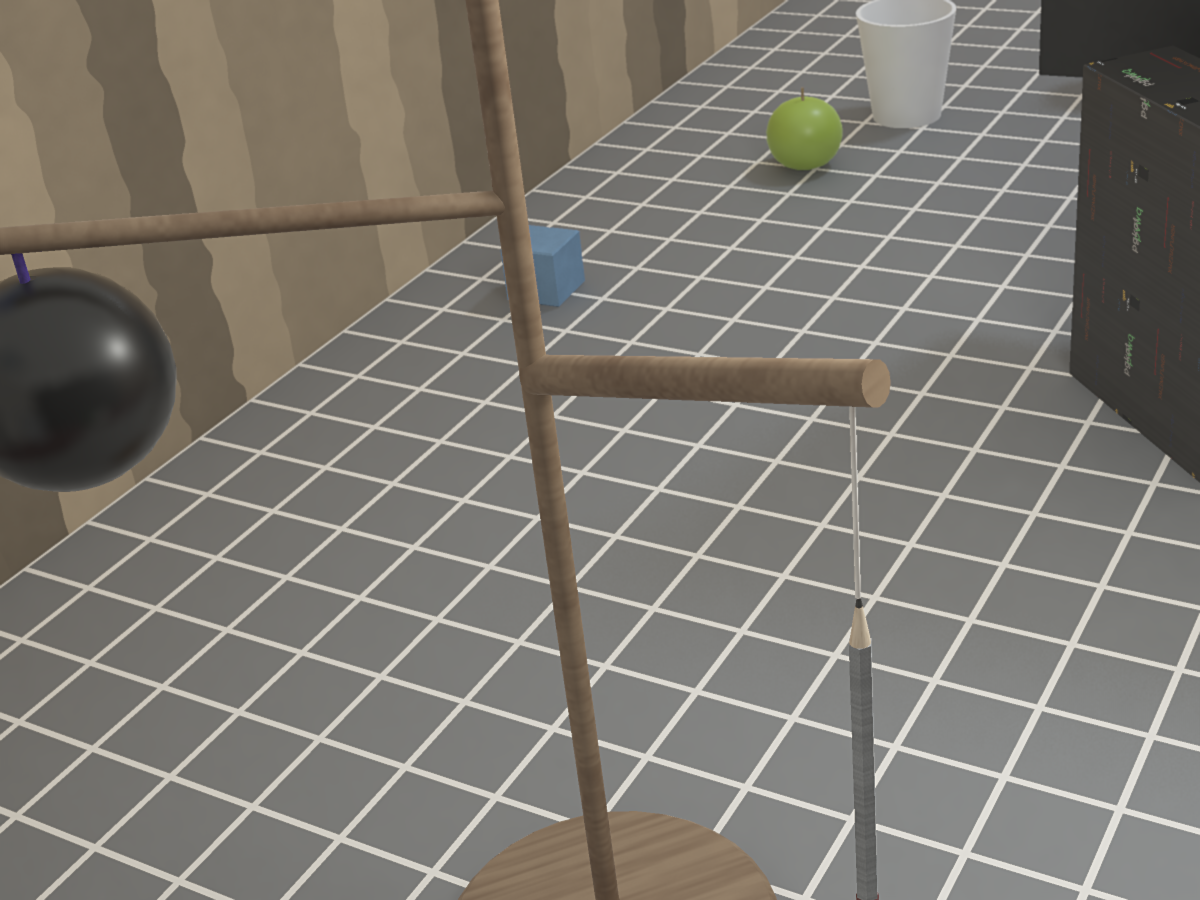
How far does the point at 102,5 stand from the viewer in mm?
969

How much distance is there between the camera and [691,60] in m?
1.601

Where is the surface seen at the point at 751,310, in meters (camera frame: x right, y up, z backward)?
(0.104, 0.096, -1.178)

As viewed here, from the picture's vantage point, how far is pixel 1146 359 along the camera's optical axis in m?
0.969

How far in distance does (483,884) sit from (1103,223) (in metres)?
0.524

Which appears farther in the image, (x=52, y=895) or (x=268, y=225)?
(x=52, y=895)

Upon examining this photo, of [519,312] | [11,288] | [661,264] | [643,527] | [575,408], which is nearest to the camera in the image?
[11,288]

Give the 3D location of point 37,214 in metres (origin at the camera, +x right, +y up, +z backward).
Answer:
(-0.313, 0.131, -0.956)

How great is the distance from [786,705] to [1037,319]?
1.367 ft

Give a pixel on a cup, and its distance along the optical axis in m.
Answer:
[906,58], 1.391 m

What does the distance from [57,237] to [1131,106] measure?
2.068ft

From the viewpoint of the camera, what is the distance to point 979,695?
0.816 m

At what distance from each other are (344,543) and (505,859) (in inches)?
11.63

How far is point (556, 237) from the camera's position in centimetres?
121.4

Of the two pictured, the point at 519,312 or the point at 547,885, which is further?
the point at 547,885

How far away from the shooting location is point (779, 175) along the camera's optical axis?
1373mm

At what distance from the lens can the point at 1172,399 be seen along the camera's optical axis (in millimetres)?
952

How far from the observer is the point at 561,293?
1.211 metres
